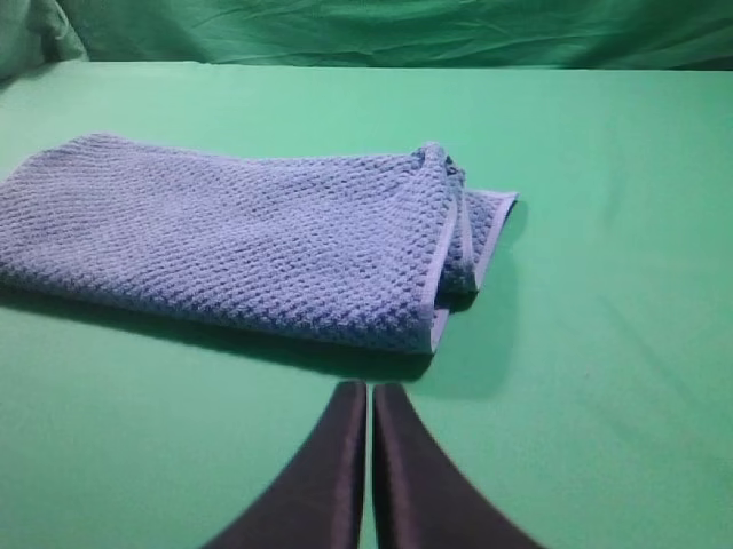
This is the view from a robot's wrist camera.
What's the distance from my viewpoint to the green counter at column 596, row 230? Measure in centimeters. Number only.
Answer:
45.7
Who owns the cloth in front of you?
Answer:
I can't tell from the photo.
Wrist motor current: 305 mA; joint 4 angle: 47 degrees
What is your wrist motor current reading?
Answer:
305 mA
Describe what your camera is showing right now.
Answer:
A bluish-purple textured cloth lies folded on a green surface, with the dark tips of my gripper at the bottom of the view.
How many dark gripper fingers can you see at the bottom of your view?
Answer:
There are two gripper fingers.
